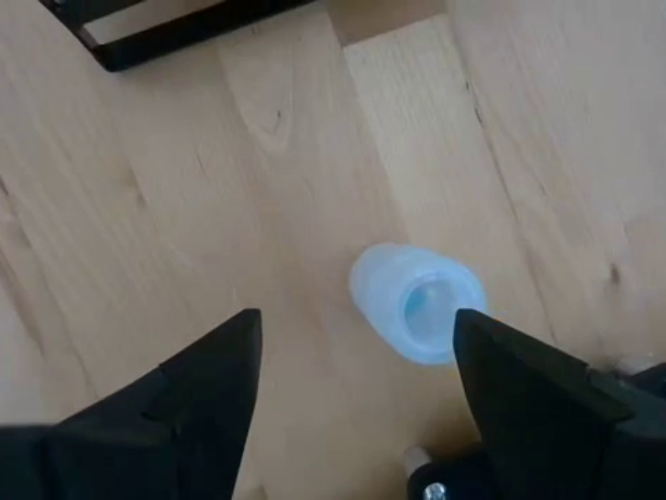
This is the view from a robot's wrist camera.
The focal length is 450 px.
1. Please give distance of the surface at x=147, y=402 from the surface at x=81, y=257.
5.4 inches.
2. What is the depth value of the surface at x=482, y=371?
3.8 inches.
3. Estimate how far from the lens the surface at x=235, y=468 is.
3.2 inches.
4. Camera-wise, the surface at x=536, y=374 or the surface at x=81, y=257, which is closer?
The surface at x=536, y=374.
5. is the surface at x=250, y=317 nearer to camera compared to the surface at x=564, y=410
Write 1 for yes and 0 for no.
0
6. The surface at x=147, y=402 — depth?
2.4 inches.
